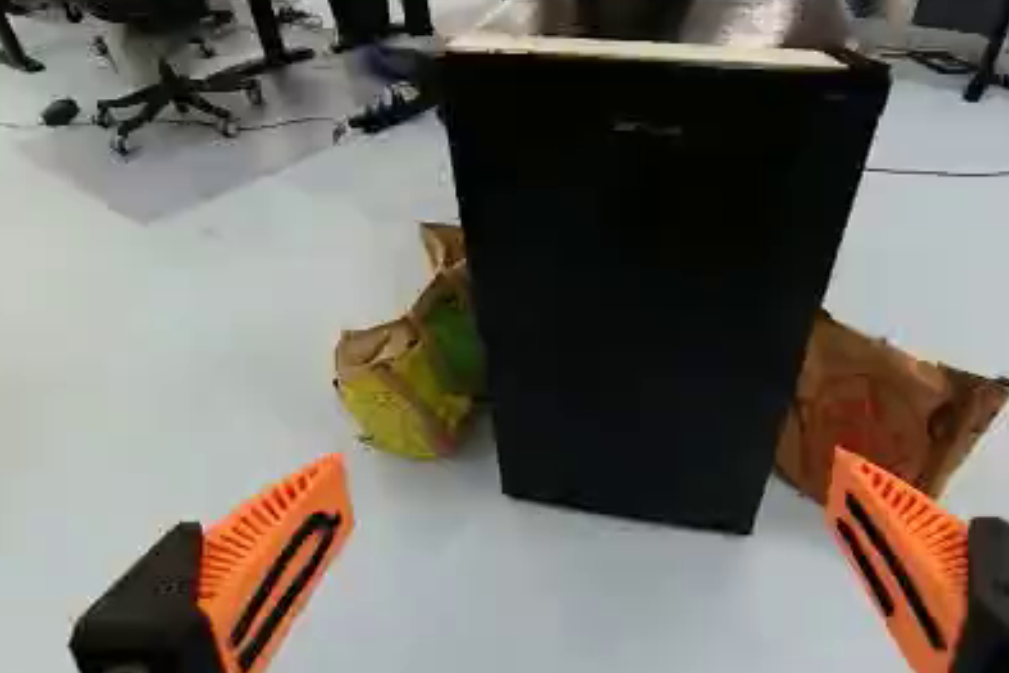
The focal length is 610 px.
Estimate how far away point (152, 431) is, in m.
1.258
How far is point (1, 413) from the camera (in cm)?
130.1
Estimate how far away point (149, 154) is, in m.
2.312
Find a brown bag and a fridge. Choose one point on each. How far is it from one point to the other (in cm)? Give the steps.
Brown bag: pixel (884, 403), depth ~ 102.4 cm
Fridge: pixel (664, 285), depth ~ 76.1 cm
Offset in the image plane ~ 44.0 cm
Depth offset = 102.4 - 76.1 = 26.3 cm
Distance = sqrt(offset in the image plane**2 + depth offset**2) = sqrt(44.0**2 + 26.3**2) = 51.3 cm
